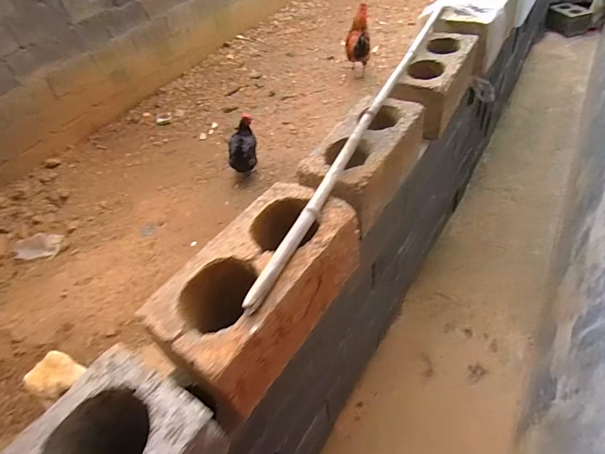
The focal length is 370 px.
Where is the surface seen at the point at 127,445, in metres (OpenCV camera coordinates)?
(-0.253, 0.316, 0.542)

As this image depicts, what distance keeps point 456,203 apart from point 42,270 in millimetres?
2397

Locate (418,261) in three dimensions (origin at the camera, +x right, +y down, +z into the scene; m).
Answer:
(0.496, 0.149, 1.593)

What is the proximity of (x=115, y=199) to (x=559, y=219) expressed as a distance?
8.948 ft

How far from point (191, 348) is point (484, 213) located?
178.5 centimetres

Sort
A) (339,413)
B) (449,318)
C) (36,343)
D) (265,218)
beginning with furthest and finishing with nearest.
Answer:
1. (36,343)
2. (449,318)
3. (339,413)
4. (265,218)

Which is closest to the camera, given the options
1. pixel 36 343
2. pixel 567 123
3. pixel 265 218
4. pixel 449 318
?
pixel 265 218

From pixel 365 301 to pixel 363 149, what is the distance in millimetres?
470

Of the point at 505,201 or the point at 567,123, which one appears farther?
the point at 567,123

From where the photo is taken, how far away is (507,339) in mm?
1476

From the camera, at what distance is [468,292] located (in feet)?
5.337

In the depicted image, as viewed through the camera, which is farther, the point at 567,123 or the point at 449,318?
the point at 567,123

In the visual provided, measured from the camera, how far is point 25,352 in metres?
1.896

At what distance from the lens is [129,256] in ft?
7.425

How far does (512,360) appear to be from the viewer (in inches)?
55.53

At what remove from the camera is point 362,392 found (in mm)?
1374

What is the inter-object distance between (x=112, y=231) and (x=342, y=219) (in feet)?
7.325

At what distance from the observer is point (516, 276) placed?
163.6 centimetres

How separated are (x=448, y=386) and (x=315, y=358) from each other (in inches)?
30.75

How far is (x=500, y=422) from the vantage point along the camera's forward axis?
1.256 meters

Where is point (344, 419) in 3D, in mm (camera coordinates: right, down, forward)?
(149, 686, 1330)

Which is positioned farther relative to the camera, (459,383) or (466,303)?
(466,303)

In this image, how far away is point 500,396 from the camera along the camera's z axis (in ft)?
4.309
